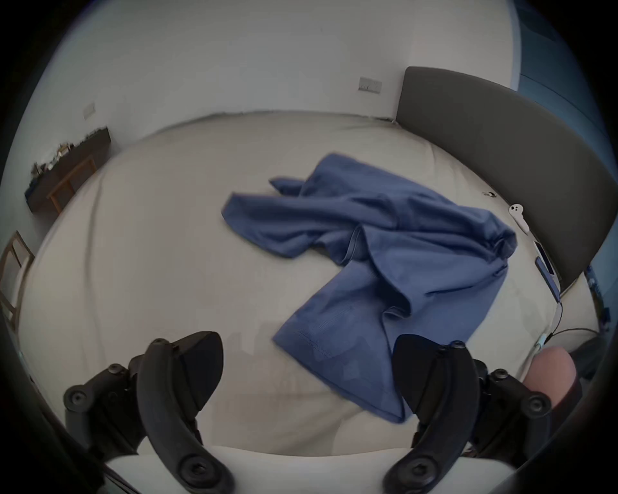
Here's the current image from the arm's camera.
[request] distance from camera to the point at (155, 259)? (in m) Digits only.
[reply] 0.193
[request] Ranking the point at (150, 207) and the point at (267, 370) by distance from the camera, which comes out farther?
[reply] point at (150, 207)
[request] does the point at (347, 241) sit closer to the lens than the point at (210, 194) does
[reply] yep
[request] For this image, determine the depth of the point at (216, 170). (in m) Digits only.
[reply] 0.359
